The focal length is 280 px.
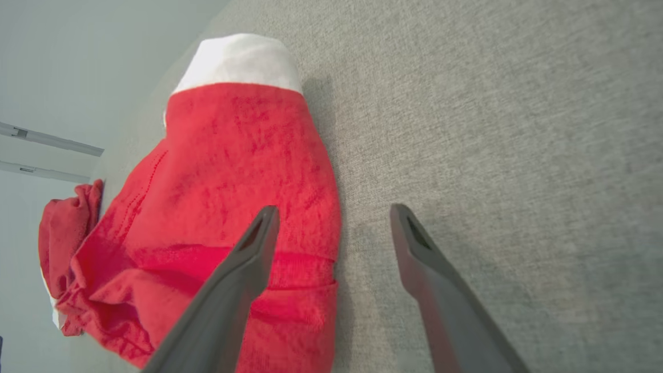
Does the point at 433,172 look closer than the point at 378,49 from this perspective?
Yes

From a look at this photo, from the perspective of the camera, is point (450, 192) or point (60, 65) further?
point (60, 65)

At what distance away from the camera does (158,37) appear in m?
0.569

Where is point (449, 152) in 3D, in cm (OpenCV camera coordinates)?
(4.6, -1.3, 10.9)

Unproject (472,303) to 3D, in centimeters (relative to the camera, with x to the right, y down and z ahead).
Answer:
(3.3, 2.7, 6.5)

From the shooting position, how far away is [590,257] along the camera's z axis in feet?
0.267

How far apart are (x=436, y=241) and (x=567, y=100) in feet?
0.207

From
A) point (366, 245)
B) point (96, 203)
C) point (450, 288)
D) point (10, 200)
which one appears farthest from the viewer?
point (10, 200)

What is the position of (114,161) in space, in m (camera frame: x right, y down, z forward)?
(-0.310, -0.035, 0.386)

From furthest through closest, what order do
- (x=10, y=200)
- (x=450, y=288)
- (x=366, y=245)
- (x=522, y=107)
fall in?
1. (x=10, y=200)
2. (x=366, y=245)
3. (x=522, y=107)
4. (x=450, y=288)

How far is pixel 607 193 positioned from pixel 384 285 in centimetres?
7.9

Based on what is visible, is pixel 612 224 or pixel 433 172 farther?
pixel 433 172

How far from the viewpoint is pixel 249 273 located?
0.076 metres

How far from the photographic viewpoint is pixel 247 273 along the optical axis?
0.248 feet

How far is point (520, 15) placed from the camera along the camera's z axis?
103mm

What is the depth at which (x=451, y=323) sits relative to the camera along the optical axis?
6.4 cm

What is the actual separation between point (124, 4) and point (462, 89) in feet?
2.137

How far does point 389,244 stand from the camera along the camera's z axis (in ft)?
0.383

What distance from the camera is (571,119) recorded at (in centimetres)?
9.0

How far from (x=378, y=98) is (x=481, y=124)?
0.153 ft

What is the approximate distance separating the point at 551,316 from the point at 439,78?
0.093 m

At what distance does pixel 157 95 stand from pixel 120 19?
0.349 metres

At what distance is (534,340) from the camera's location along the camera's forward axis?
8.6 centimetres
